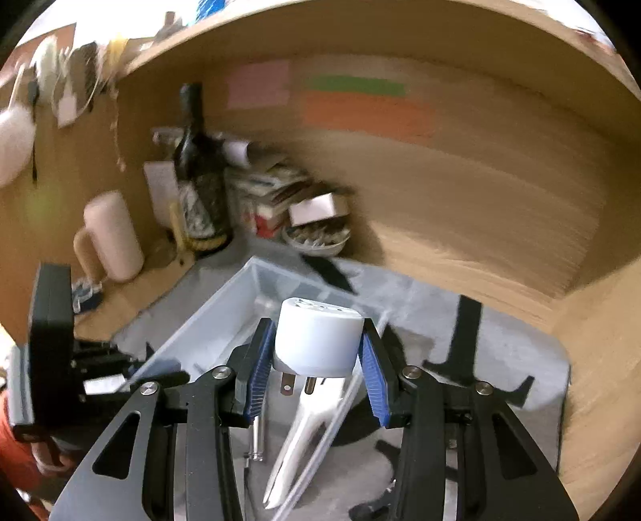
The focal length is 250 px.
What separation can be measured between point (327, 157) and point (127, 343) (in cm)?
41.9

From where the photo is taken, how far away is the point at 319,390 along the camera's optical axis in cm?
19.7

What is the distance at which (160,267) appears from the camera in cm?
39.7

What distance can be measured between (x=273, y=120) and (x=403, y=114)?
0.231 meters

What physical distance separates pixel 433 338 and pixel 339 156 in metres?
0.308

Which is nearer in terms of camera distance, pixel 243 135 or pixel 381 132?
pixel 381 132

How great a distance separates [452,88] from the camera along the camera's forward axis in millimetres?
230

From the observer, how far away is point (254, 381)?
7.6 centimetres

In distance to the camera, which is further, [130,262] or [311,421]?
[130,262]

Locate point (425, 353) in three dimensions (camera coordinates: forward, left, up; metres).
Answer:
(0.270, -0.137, -0.107)

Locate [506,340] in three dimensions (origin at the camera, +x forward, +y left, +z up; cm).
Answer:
(26.1, -27.4, -10.6)

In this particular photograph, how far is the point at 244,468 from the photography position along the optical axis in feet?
0.537

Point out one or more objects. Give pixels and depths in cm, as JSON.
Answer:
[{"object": "bin", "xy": [224, 316], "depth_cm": 25.8}, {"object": "white plug adapter", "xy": [318, 341], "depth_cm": 9.8}]

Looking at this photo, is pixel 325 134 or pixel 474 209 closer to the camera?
pixel 474 209

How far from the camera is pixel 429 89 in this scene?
0.248m

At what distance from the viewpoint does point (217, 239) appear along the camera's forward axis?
14.02 inches

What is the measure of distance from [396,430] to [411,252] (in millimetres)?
291

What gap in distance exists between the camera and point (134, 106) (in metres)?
0.287
